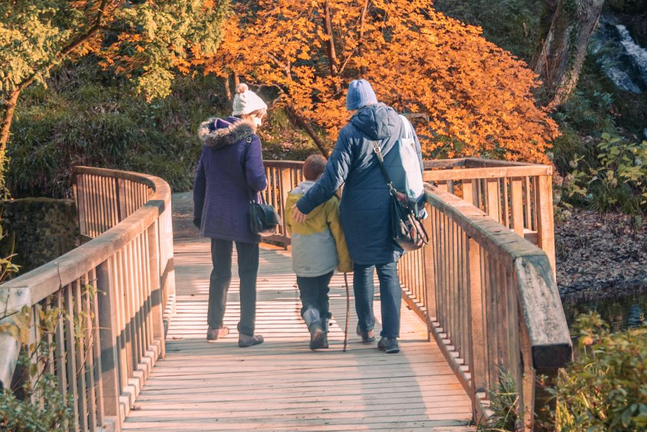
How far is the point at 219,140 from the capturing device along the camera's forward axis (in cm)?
760

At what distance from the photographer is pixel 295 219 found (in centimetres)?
746

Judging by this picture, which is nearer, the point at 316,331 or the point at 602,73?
the point at 316,331

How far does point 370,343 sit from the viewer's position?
8167mm

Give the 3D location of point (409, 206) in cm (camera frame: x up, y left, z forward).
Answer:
(6, -56, 723)

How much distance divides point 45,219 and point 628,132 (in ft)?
43.2

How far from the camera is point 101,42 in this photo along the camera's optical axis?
1515 cm

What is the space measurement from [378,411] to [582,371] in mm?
2214

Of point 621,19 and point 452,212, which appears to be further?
point 621,19

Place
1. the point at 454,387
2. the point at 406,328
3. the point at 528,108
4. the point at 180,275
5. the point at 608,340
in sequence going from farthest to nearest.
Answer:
1. the point at 528,108
2. the point at 180,275
3. the point at 406,328
4. the point at 454,387
5. the point at 608,340

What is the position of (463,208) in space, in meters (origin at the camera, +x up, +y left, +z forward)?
(0.05, -0.88, 6.92)

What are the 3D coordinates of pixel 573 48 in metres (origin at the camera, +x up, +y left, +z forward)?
(2.79, -4.12, 18.16)

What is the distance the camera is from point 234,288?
37.1ft

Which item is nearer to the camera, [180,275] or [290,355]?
[290,355]

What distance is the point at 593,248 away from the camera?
18424 millimetres

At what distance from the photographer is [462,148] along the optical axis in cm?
1585

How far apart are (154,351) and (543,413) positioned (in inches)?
149

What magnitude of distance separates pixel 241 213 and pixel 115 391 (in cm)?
205

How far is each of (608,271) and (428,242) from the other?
394 inches

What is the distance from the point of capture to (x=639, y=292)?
16704 millimetres

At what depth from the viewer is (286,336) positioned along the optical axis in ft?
28.4

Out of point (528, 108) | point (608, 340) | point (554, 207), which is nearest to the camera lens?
point (608, 340)

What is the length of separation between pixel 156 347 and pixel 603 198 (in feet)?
46.4
